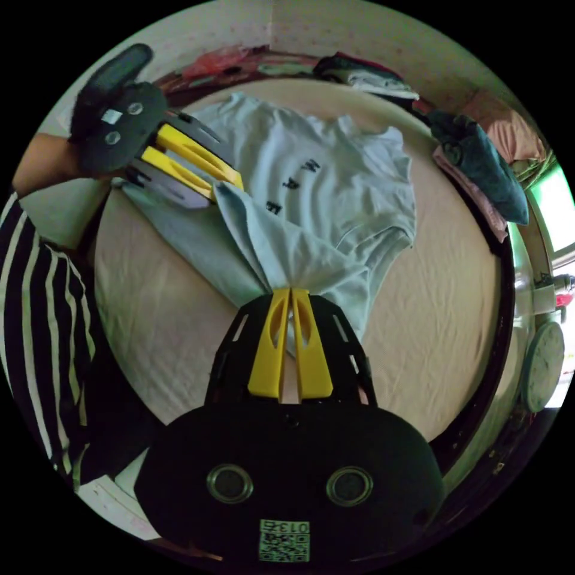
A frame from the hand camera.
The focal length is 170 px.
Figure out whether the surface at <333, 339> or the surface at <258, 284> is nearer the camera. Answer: The nearer one is the surface at <333, 339>.
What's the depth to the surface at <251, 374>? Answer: Around 2.5 inches.
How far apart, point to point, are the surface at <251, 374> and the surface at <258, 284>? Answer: ~4.9 inches
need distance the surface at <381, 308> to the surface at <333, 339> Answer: ~5.7 inches
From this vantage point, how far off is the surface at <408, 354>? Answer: 7.2 inches, roughly.
